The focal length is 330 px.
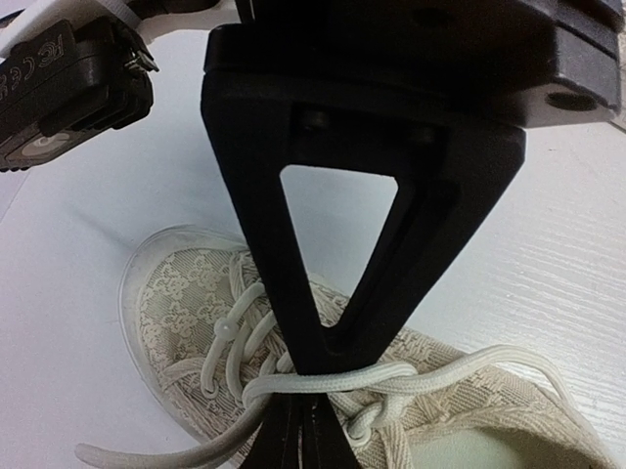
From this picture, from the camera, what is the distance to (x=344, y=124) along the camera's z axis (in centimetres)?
5.8

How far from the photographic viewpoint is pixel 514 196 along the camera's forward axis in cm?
16.9

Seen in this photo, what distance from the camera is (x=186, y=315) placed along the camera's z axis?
14.7 centimetres

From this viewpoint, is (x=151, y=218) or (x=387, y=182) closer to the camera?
(x=387, y=182)

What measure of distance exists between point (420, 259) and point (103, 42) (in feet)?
0.281

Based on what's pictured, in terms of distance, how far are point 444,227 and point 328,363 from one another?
0.044 metres

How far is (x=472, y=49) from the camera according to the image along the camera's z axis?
0.042m

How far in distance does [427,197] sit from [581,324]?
0.145 metres

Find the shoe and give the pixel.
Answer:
(176, 293)

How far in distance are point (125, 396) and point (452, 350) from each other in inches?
7.65

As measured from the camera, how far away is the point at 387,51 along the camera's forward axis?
1.87 inches

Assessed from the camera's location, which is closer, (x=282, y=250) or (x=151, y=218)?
(x=282, y=250)

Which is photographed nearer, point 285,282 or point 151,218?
point 285,282

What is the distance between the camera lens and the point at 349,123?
5.8 cm

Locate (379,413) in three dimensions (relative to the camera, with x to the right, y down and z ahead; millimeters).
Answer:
(20, 50, 78)

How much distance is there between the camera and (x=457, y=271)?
161 millimetres

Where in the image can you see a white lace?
(333, 383)

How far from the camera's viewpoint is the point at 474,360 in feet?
0.274

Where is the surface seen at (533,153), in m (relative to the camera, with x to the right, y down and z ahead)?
(0.149, -0.048, 0.178)
